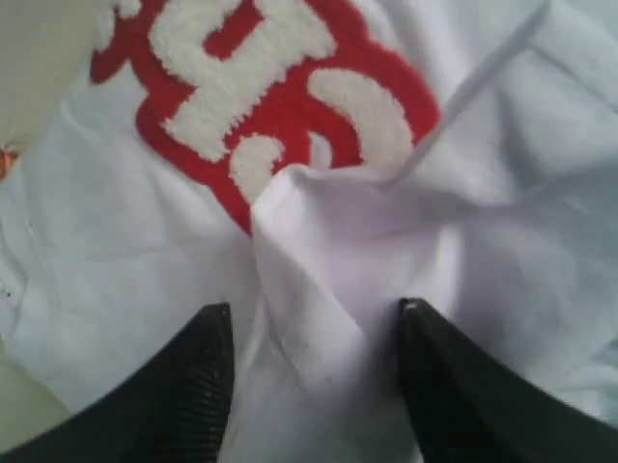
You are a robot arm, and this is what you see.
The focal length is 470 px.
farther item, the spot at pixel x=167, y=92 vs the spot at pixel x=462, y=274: the spot at pixel x=167, y=92
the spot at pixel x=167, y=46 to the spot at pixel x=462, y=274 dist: 11 centimetres
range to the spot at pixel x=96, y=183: 19 centimetres
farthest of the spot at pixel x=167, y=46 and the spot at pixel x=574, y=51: the spot at pixel x=167, y=46
